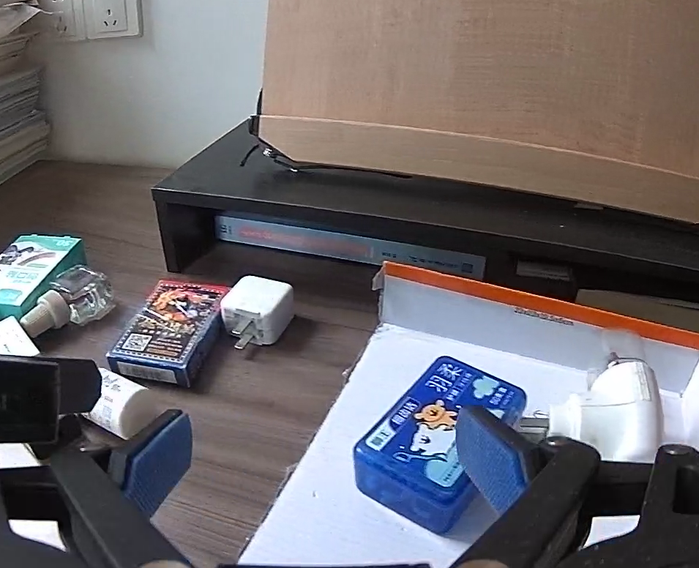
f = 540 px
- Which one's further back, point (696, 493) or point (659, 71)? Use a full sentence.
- Out of point (696, 493) and point (659, 71), the one further from the camera is point (659, 71).
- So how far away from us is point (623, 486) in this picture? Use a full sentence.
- The distance between the lens and point (623, 486) is 84 millimetres.
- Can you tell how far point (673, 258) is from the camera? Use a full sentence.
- Looking through the camera, point (673, 258) is about 331 millimetres away.
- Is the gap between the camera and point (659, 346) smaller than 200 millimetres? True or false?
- False
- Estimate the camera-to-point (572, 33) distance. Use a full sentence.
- The z-distance from the camera to point (572, 33) is 350 millimetres.
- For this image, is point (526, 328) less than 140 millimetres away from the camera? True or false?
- False
